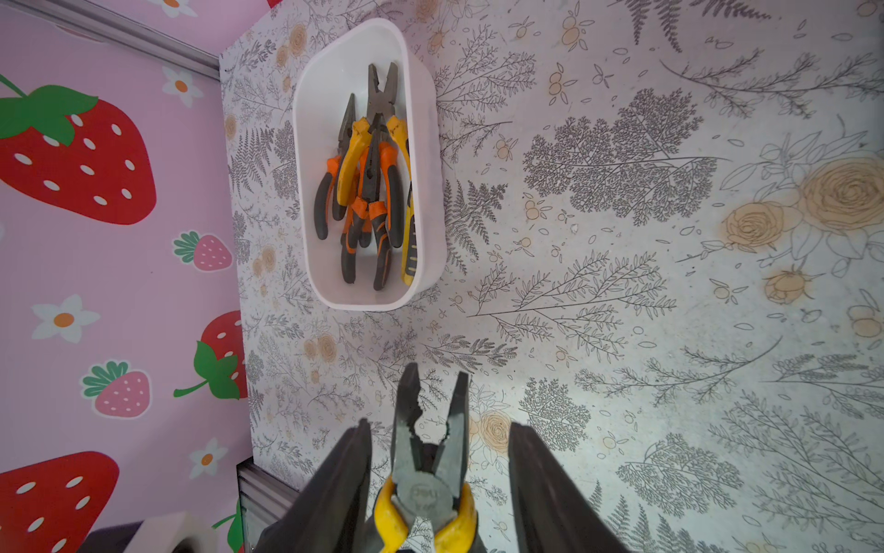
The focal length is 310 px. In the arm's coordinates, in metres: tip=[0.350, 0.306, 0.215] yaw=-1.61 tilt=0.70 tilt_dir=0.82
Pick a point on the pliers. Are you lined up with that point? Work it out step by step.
Pliers: pixel (327, 192)
Where the gripper would land if it went straight down: (564, 327)
Error right in the picture ~ -0.244 m
Error up in the picture ~ 0.125 m
Picture right, in the arm's axes = (cos(yaw), sin(yaw)) = (cos(-1.61), sin(-1.61)) = (-0.039, -0.999)
Picture up, in the arm's axes = (-sin(yaw), cos(yaw)) = (0.999, -0.039)
Move = error right * picture right + error up * picture up = -0.244 * (-0.039, -0.999) + 0.125 * (0.999, -0.039) = (0.134, 0.239) m
New position = tip + move = (0.350, 0.306) + (0.134, 0.239) = (0.484, 0.545) m
Distance to move = sqrt(0.134**2 + 0.239**2) = 0.274 m
Lined up (within 0.02 m)? 0.274 >= 0.02, so no
